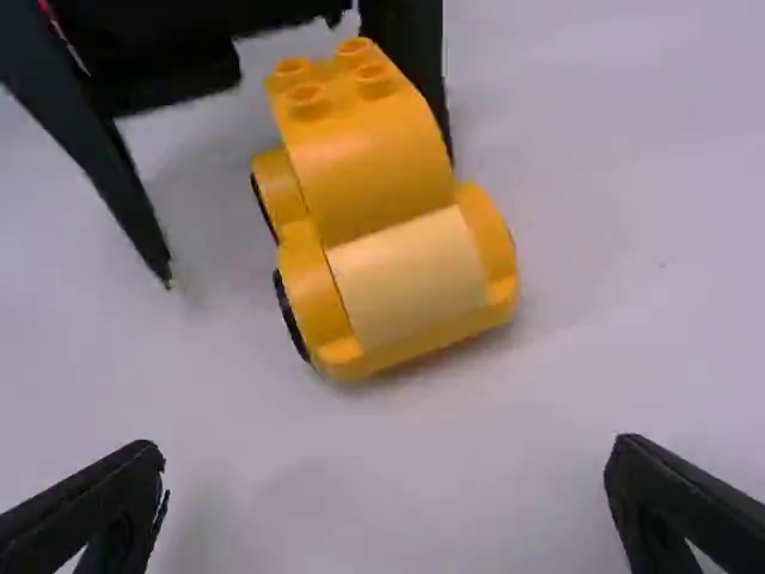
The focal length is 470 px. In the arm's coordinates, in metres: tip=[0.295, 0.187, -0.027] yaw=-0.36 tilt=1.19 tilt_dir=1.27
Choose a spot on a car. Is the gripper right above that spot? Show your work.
Car: at (372, 179)
Going straight down, the gripper lands at: (400, 493)
Gap right in the picture ≈ 0.003 m
Gap up in the picture ≈ 0.049 m
Picture right, in the arm's axes = (cos(yaw), sin(yaw)) = (cos(-0.36), sin(-0.36)) = (0.936, -0.352)
Picture up, in the arm's axes = (-sin(yaw), cos(yaw)) = (0.352, 0.936)
Move = gap right × picture right + gap up × picture up = 0.003 × (0.936, -0.352) + 0.049 × (0.352, 0.936) = (0.020, 0.045) m
Goal = tip + move = (0.295, 0.187) + (0.020, 0.045) = (0.315, 0.232) m
Length of the move = √(0.020² + 0.045²) = 0.049 m
Lined up (within 0.02 m)? 0.049 ≥ 0.02, so no
